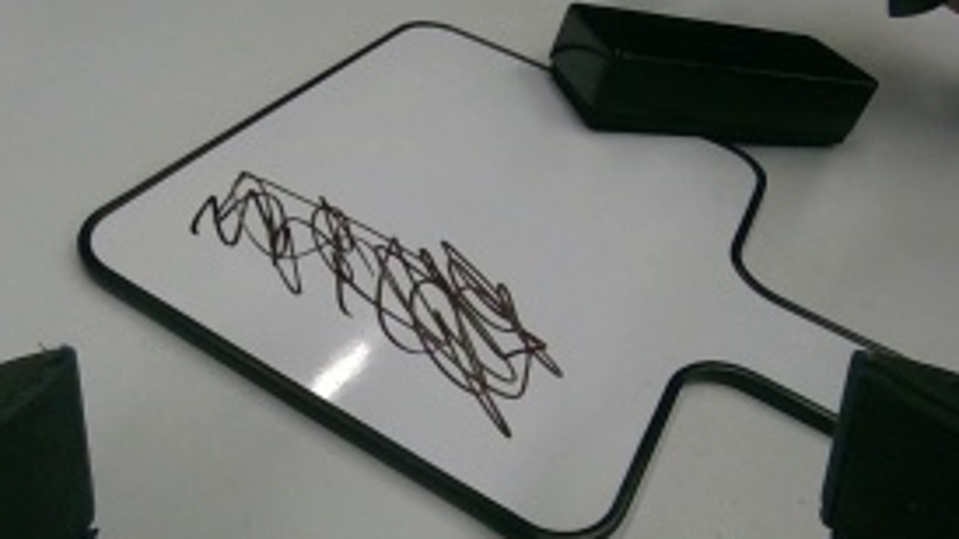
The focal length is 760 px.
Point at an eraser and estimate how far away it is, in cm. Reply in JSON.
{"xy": [705, 71], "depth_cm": 27.9}
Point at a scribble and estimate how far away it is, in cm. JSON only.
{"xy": [383, 281], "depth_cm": 21.5}
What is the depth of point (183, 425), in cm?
17.7
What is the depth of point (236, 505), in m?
0.165
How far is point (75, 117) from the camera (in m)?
0.252
